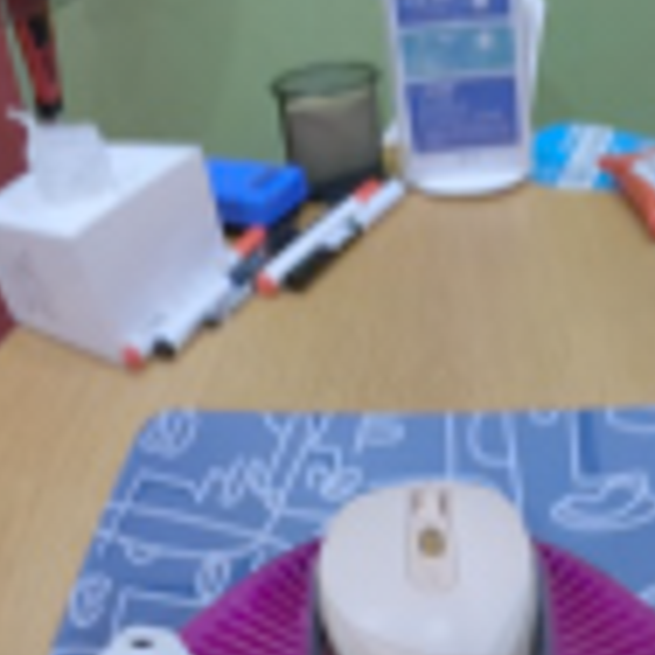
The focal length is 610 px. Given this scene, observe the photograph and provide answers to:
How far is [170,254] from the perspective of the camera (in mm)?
381

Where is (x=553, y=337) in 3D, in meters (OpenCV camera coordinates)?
(0.127, 0.006, 0.327)

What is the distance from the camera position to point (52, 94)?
0.925m

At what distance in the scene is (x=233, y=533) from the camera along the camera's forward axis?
0.844 feet

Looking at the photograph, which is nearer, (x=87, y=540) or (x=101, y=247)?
(x=87, y=540)

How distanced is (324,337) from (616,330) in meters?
0.172

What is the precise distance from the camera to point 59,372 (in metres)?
0.374

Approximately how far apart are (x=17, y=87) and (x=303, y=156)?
4.144 feet

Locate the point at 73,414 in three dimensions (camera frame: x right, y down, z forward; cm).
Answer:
(-15.4, 5.1, 34.1)

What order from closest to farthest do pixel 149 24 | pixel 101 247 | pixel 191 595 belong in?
1. pixel 191 595
2. pixel 101 247
3. pixel 149 24

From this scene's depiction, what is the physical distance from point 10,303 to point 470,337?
334mm

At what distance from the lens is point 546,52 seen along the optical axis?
108.5 cm

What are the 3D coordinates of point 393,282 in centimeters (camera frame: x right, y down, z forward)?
(4.3, -3.0, 39.6)

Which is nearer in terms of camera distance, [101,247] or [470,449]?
[470,449]

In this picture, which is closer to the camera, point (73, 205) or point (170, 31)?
point (73, 205)

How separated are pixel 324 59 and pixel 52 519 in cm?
112.4

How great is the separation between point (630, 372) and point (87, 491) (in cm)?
29.3

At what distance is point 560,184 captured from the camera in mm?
468

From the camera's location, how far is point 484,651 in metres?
0.109

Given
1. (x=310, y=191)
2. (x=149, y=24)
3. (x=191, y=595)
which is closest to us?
(x=191, y=595)

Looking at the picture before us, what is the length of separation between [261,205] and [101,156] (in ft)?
0.434

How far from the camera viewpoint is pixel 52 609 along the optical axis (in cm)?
23.7

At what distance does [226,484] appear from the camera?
0.280m
